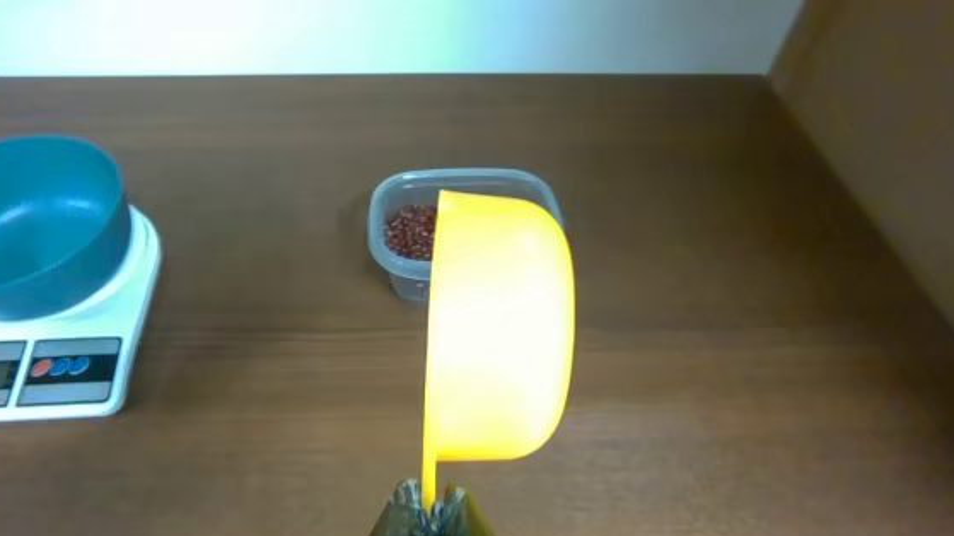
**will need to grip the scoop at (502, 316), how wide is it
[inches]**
1.1 inches

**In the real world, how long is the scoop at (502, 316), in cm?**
5.4 centimeters

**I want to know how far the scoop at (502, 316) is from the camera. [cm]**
10.2 centimeters

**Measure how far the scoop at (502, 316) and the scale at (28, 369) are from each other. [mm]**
464 millimeters

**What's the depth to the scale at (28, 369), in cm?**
42.6 centimeters

